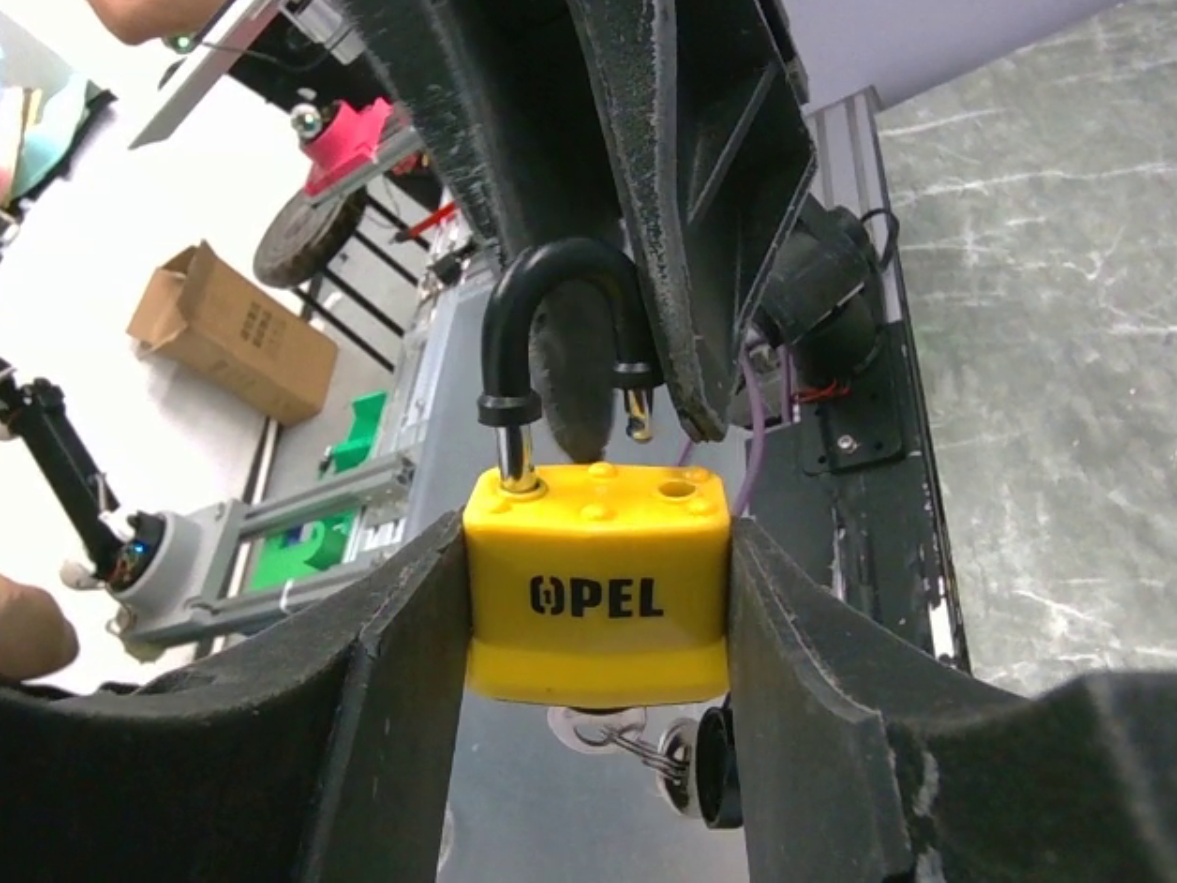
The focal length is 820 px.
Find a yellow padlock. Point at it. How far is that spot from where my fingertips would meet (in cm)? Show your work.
Where the fingertips would meet: at (601, 531), depth ≈ 14.9 cm
Yellow padlock: at (598, 550), depth ≈ 12.9 cm
Forward = object depth - fingertip depth = 12.9 - 14.9 = -2.0 cm
Right of the fingertips ≈ 0.0 cm
Down from the fingertips ≈ 0.1 cm
Straight-line distance = √(forward² + right² + down²) = √((-2.0)² + 0.0² + 0.1²) = 2.0 cm
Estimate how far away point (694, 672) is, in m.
0.14
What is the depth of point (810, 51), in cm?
73.4
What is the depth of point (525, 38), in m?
0.15
